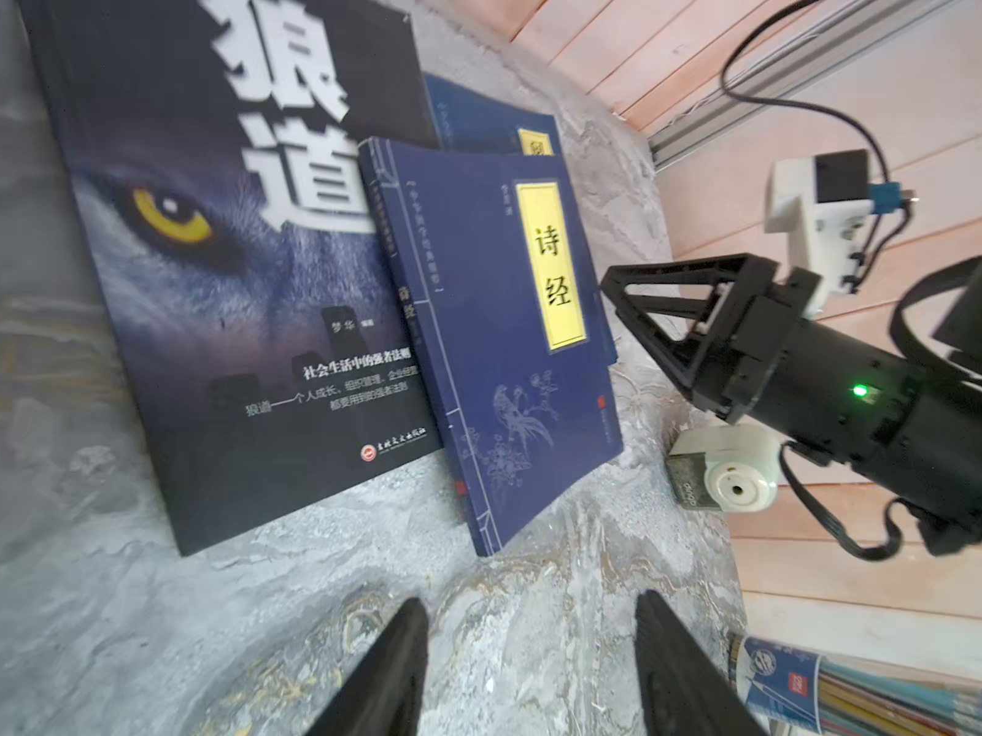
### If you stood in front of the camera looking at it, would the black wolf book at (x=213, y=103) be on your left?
No

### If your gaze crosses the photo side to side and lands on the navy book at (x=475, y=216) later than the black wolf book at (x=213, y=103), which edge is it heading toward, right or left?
Right

